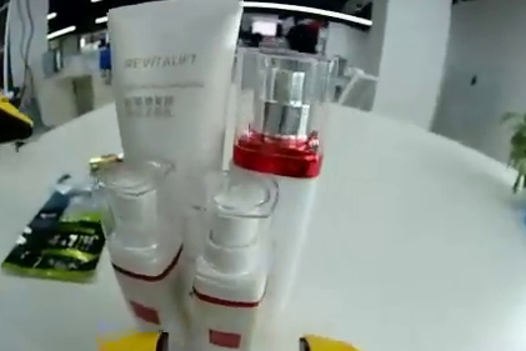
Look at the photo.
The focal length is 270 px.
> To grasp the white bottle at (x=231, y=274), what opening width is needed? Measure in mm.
25
